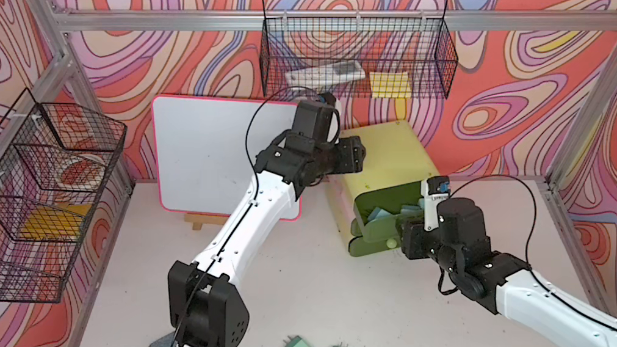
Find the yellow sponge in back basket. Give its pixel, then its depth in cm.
(399, 83), 92.7 cm
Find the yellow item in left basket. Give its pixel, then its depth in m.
(42, 222), 0.727 m
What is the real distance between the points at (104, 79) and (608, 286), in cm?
126.4
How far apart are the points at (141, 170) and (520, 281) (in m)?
1.016
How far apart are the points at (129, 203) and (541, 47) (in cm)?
108.1
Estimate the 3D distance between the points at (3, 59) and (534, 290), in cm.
93.6
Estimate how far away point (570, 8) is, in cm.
91.4
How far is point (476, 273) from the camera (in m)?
0.627
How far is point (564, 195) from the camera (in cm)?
123.3
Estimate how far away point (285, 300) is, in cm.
99.1
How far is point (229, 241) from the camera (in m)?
0.595
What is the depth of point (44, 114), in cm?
83.8
